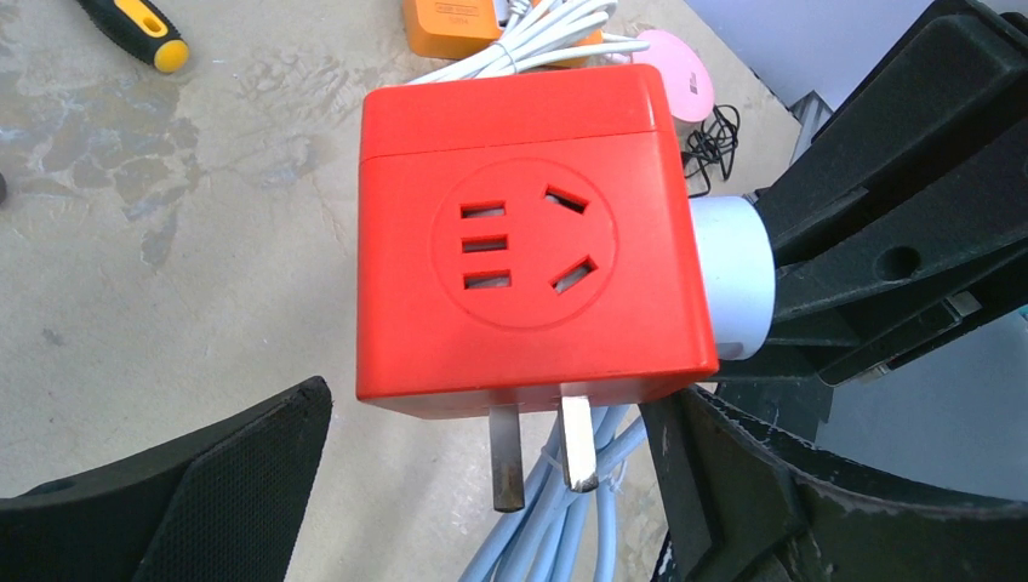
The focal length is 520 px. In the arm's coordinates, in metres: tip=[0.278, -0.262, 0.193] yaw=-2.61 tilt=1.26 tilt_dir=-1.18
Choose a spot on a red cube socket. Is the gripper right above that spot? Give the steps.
Red cube socket: at (521, 243)
Spot straight below the gripper: (374, 442)
Error right in the image ≈ -0.024 m, ignoring height (the point only appears right of the landing spot because of the viewpoint)
Error up in the image ≈ 0.007 m
Image right, in the arm's axes = (cos(yaw), sin(yaw)) = (cos(-2.61), sin(-2.61)) = (-0.862, -0.507)
Image up, in the arm's axes = (-sin(yaw), cos(yaw)) = (0.507, -0.862)
Move = error right × image right + error up × image up = -0.024 × (-0.862, -0.507) + 0.007 × (0.507, -0.862) = (0.024, 0.006) m
Goal = tip + move = (0.278, -0.262) + (0.024, 0.006) = (0.302, -0.256) m
Distance to move = √(0.024² + 0.006²) = 0.025 m
Lined up (within 0.02 m)? 0.025 ≥ 0.02, so no
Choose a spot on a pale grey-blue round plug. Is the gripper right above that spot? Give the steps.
Pale grey-blue round plug: at (734, 279)
Spot straight below the gripper: (374, 442)
Error right in the image ≈ 0.026 m
Error up in the image ≈ 0.010 m
Image right, in the arm's axes = (cos(yaw), sin(yaw)) = (cos(-2.61), sin(-2.61)) = (-0.862, -0.507)
Image up, in the arm's axes = (-sin(yaw), cos(yaw)) = (0.507, -0.862)
Move = error right × image right + error up × image up = 0.026 × (-0.862, -0.507) + 0.010 × (0.507, -0.862) = (-0.017, -0.022) m
Goal = tip + move = (0.278, -0.262) + (-0.017, -0.022) = (0.261, -0.284) m
Distance to move = √((-0.017)² + (-0.022)²) = 0.028 m
Lined up (within 0.02 m)? 0.028 ≥ 0.02, so no
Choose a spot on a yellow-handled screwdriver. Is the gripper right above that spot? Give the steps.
Yellow-handled screwdriver: at (140, 30)
Spot straight below the gripper: (374, 442)
Error right in the image ≈ -0.155 m
Error up in the image ≈ 0.202 m
Image right, in the arm's axes = (cos(yaw), sin(yaw)) = (cos(-2.61), sin(-2.61)) = (-0.862, -0.507)
Image up, in the arm's axes = (-sin(yaw), cos(yaw)) = (0.507, -0.862)
Move = error right × image right + error up × image up = -0.155 × (-0.862, -0.507) + 0.202 × (0.507, -0.862) = (0.236, -0.096) m
Goal = tip + move = (0.278, -0.262) + (0.236, -0.096) = (0.514, -0.358) m
Distance to move = √(0.236² + (-0.096)²) = 0.255 m
Lined up (within 0.02 m)? 0.255 ≥ 0.02, so no
